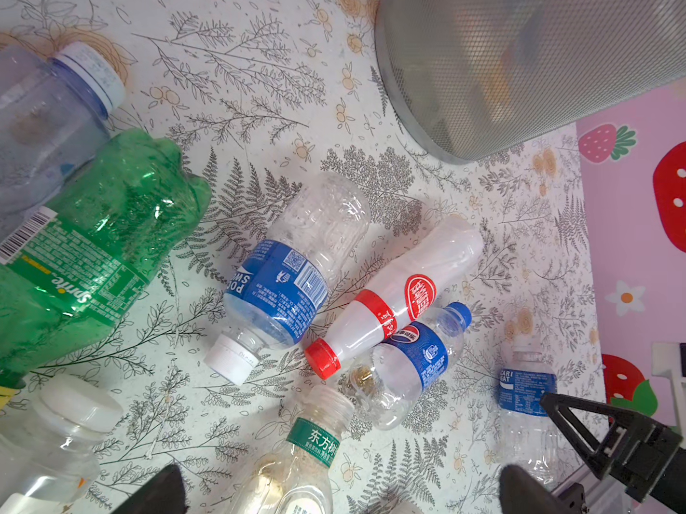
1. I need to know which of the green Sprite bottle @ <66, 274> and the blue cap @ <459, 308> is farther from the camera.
the blue cap
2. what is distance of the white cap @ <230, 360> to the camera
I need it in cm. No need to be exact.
approx. 21 cm
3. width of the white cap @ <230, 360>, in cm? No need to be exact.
approx. 3 cm
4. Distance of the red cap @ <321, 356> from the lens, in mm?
approx. 266 mm
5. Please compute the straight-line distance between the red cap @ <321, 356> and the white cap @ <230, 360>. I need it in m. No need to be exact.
approx. 0.08 m
